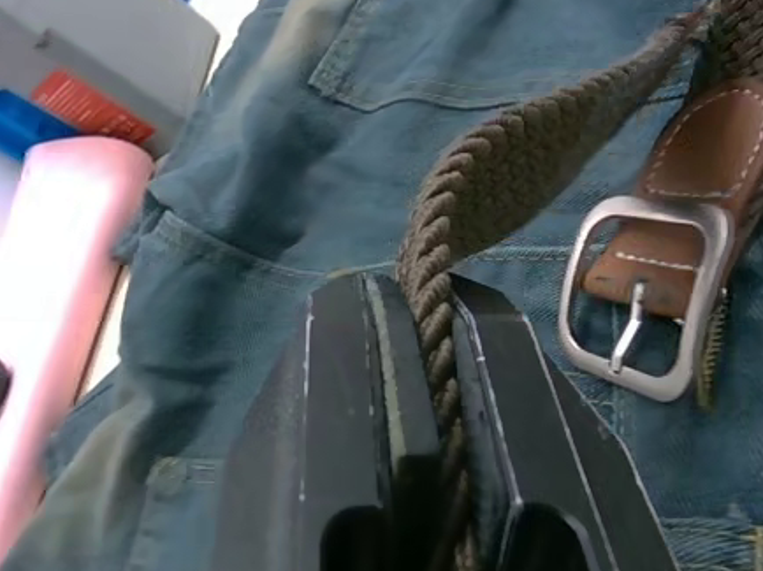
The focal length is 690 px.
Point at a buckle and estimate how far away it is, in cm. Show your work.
Position in the image: (712, 222)
Edges: (612, 380), (667, 203)
Apparent size = √((667 − 612)² + (380 − 203)²) = 185 px
Actual size ≈ 4.4 cm
Depth = focal length × actual size ÷ apparent size = 690 × 4.4 ÷ 185 = 16.4 cm
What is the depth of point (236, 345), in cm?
29.9
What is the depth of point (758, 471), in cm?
13.0
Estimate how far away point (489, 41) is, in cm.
27.4
